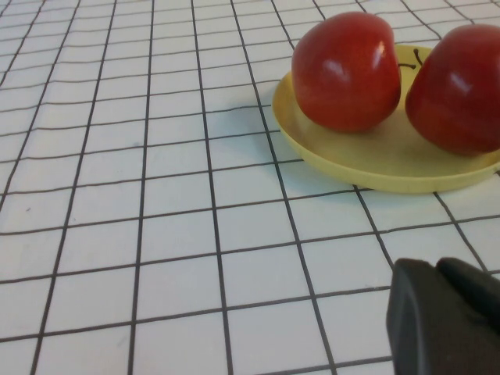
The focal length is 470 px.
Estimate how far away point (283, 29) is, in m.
0.510
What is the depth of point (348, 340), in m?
0.234
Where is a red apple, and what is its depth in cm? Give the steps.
Pixel: (454, 95)
Endpoints: (452, 30), (452, 151)
Size in pixels = 151 - 30 = 121 px
True size ~ 7.7 cm
Depth = focal length * true size / size in pixels = 470 * 7.7 / 121 = 29.9 cm
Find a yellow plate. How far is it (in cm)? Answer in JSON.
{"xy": [389, 158], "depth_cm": 33.4}
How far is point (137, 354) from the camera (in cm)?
23.7
